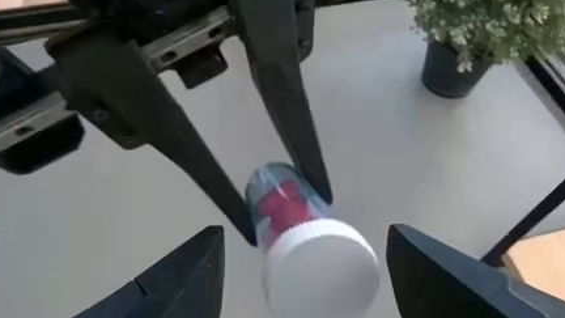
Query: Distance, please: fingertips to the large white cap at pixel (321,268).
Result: 2.6 cm
